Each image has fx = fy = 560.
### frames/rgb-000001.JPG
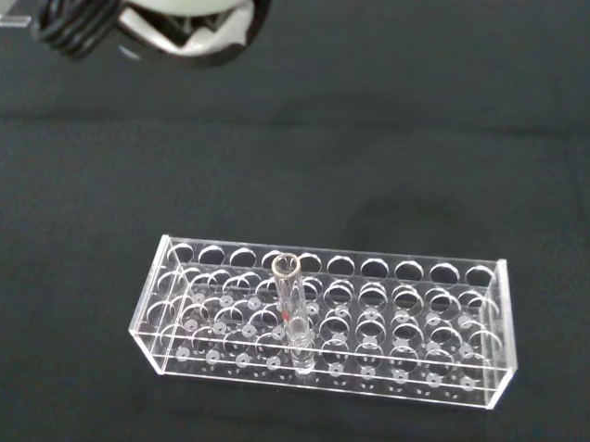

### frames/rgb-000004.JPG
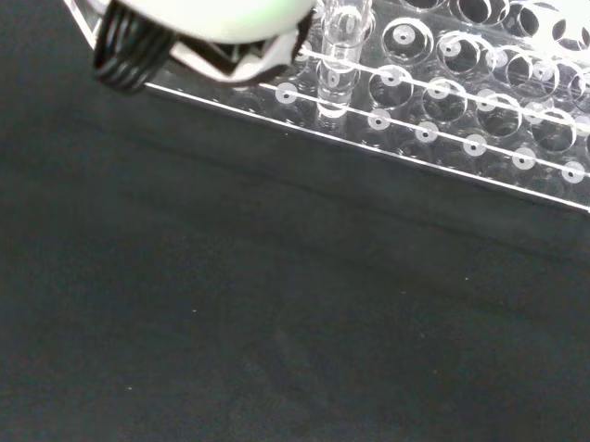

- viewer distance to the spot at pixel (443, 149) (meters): 0.277
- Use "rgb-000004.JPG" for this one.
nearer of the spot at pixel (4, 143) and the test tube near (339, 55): test tube near (339, 55)
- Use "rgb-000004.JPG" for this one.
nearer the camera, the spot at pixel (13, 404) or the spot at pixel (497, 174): spot at pixel (13, 404)
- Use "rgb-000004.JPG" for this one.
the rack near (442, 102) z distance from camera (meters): 0.258
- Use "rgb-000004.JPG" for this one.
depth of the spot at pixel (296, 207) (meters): 0.268
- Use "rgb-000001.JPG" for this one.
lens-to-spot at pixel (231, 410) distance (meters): 0.415
